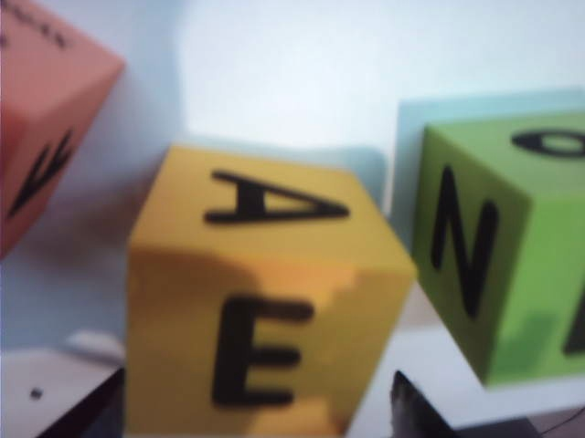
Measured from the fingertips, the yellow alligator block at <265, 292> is 0.033 meters away.
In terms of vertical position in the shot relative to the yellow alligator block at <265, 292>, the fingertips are further down.
